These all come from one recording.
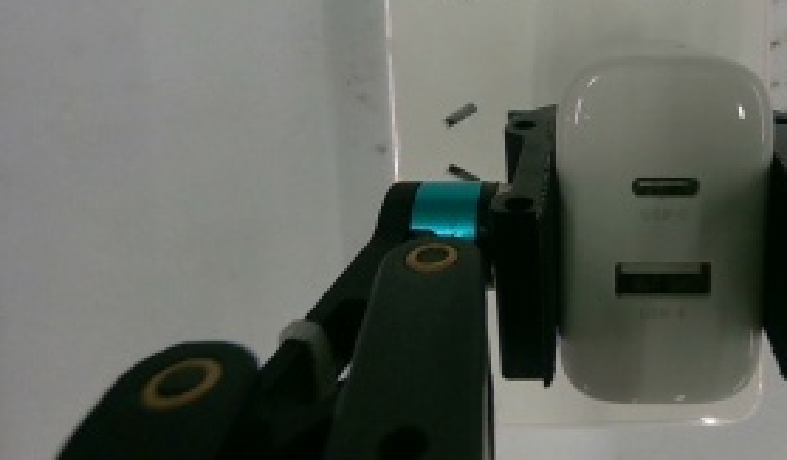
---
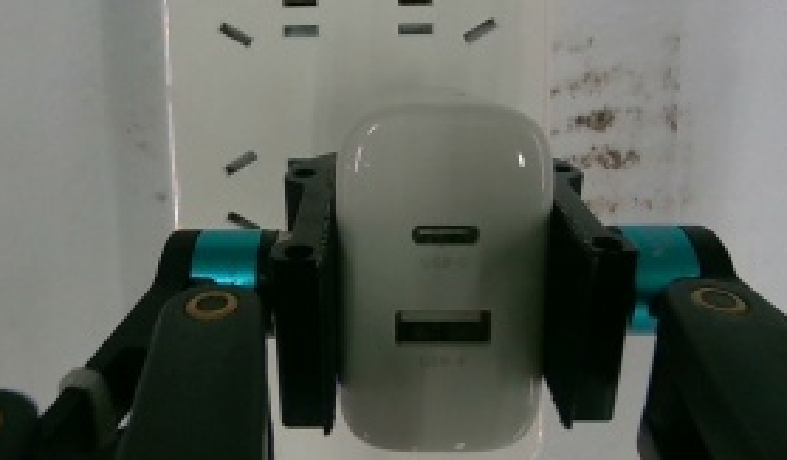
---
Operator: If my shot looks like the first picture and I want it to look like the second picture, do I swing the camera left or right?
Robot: right
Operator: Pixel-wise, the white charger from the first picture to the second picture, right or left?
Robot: left
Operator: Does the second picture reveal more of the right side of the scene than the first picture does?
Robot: yes
